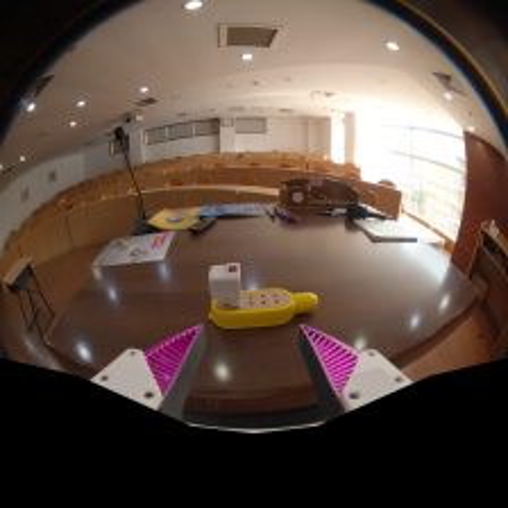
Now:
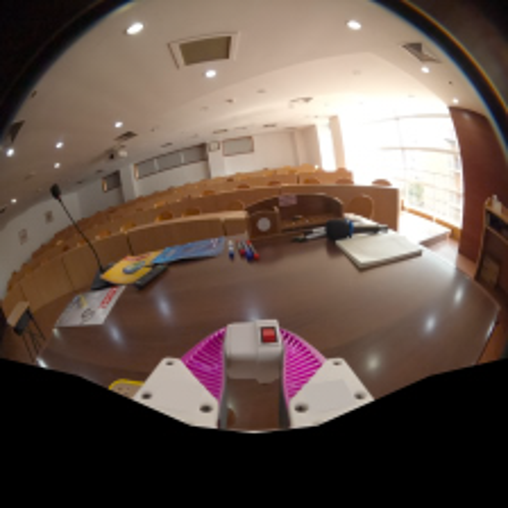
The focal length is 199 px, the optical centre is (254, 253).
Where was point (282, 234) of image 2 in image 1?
[310, 208]
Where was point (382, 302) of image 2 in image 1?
[390, 260]
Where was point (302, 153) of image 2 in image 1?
[313, 141]
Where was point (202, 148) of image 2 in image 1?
[215, 122]
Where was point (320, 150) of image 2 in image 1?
[331, 142]
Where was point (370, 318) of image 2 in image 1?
[384, 266]
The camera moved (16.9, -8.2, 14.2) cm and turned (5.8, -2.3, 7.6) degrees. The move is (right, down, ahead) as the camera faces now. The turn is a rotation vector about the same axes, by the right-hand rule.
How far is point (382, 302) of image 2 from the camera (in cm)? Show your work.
In image 1: (390, 260)
Lens distortion: too large to triangulate
Depth by eye ≈ 32.2 cm
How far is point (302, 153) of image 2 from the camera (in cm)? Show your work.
In image 1: (313, 141)
Lens distortion: too large to triangulate
Depth by eye ≈ 682.6 cm
